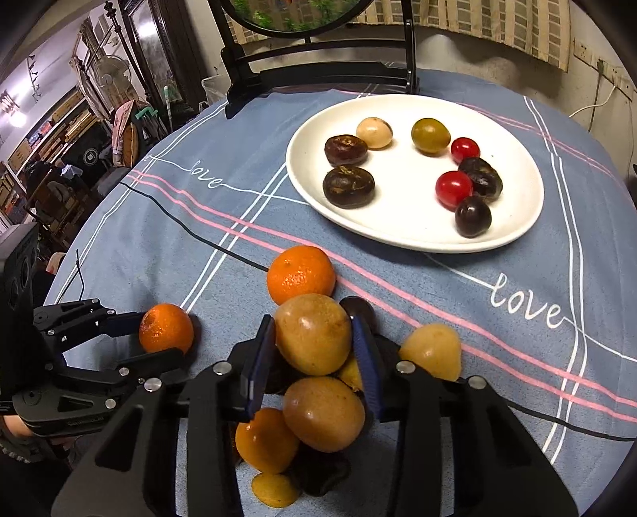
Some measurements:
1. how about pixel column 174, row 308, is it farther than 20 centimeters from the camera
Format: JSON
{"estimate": false}
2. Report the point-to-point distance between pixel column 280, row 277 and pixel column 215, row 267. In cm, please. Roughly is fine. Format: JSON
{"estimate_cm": 9}
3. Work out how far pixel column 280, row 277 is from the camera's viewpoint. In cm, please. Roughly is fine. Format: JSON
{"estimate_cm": 15}
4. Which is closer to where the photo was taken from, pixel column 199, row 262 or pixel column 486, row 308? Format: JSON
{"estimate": "pixel column 486, row 308"}
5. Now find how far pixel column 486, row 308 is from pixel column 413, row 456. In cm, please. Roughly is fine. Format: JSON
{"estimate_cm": 13}
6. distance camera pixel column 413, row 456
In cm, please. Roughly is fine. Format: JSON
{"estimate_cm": 4}
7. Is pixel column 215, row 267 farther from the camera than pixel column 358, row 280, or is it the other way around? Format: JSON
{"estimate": "pixel column 215, row 267"}
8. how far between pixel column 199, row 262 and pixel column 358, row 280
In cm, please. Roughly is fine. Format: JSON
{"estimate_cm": 15}
